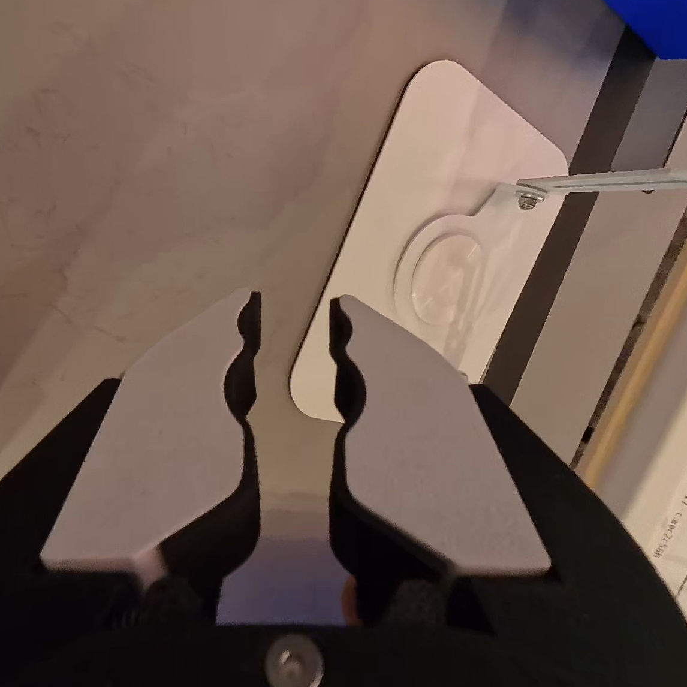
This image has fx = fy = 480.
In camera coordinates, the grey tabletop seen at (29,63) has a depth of 172 millimeters.
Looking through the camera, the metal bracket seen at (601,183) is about 260 millimeters away.
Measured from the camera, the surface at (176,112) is 208 millimeters away.
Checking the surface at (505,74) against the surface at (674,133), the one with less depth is the surface at (505,74).
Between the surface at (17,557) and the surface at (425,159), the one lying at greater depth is the surface at (425,159).
